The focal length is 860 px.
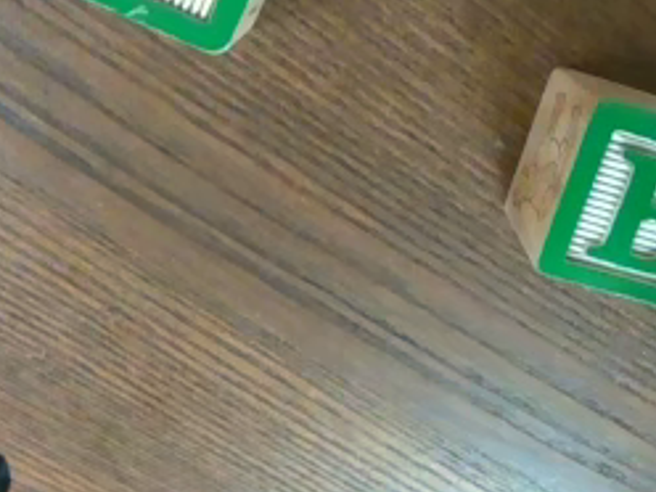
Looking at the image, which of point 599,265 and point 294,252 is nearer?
point 599,265

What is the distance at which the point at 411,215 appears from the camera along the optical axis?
163 millimetres

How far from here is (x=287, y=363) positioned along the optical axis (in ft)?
0.58

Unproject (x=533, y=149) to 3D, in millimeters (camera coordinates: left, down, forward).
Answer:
(-37, -17, 149)

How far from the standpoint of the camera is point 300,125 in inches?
6.23

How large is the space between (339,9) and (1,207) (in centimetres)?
7.3

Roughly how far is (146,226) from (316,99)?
0.132 ft

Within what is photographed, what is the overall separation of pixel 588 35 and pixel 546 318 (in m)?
0.06

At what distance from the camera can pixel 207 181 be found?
0.16m

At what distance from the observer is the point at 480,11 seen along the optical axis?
14.9 centimetres

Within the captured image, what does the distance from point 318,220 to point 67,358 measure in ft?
0.19

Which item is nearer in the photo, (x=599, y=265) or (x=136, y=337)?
(x=599, y=265)

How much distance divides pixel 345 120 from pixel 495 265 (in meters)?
0.04

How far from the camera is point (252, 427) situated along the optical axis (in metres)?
0.18

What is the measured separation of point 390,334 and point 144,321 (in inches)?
1.88

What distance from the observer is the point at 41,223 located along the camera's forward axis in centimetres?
16.7

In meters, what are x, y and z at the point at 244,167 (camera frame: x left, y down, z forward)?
(0.015, -0.015, 0.162)

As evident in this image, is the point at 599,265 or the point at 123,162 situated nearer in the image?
the point at 599,265

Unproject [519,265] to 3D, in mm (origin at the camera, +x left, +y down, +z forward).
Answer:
(-38, 4, 166)

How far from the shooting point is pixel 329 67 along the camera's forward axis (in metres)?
0.15

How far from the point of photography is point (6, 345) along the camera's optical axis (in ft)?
0.58
